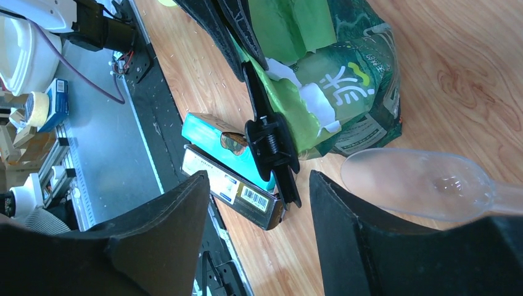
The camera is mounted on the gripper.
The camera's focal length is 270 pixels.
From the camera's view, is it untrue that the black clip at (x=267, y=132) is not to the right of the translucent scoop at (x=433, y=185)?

no

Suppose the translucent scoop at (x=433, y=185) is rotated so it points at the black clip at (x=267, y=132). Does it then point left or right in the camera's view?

left

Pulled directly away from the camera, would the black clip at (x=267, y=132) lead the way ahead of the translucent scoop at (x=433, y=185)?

no

